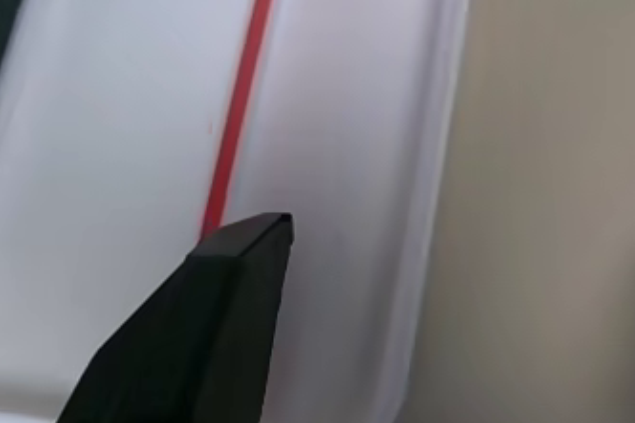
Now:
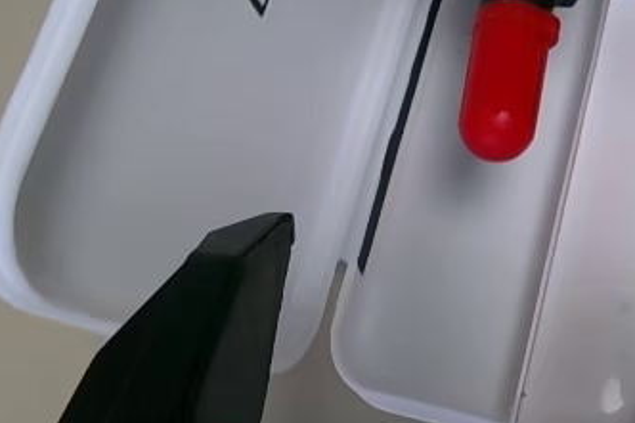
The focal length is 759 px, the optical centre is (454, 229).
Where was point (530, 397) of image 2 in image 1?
out of view
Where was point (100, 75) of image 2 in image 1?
out of view
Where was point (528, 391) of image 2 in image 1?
out of view
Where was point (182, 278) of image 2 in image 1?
on the gripper
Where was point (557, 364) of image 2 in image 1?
out of view
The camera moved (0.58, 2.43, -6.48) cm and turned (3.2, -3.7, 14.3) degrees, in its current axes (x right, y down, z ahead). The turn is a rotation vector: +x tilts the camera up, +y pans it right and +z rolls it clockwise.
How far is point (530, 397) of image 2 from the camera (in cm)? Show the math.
In image 1: out of view, so can't triangulate
Depth by eye: about 18.5 cm
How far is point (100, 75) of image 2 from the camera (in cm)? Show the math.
In image 1: out of view, so can't triangulate
Depth by eye: about 13.1 cm
